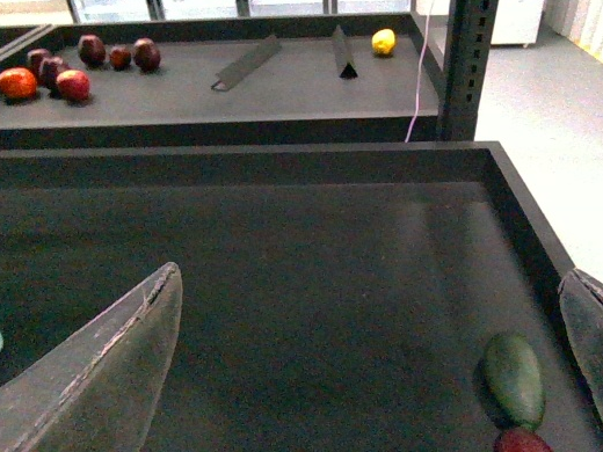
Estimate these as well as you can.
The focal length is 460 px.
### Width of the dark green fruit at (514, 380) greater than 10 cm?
No.

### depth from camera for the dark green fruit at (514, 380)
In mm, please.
457 mm.

